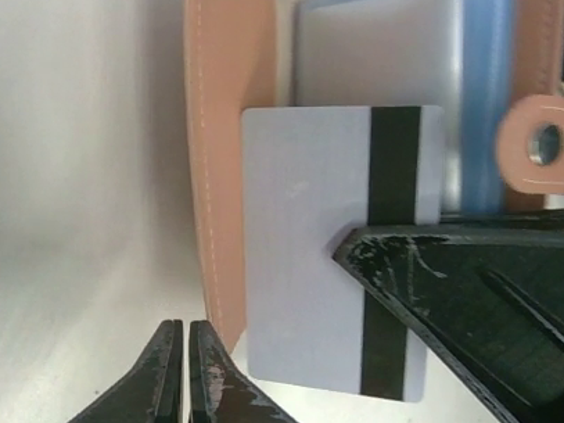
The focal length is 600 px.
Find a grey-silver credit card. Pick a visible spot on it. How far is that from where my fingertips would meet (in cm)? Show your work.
Where the fingertips would meet: pixel (185, 333), depth ≈ 14.9 cm
Grey-silver credit card: pixel (341, 162), depth ≈ 15.8 cm
Ahead = object depth - fingertip depth = 15.8 - 14.9 = 0.9 cm
Right of the fingertips ≈ 4.1 cm
Down from the fingertips ≈ -4.4 cm
Straight-line distance = √(ahead² + right² + down²) = √(0.9² + 4.1² + (-4.4)²) = 6.1 cm
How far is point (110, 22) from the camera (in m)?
0.161
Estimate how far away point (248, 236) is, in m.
0.173
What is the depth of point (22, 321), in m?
0.160
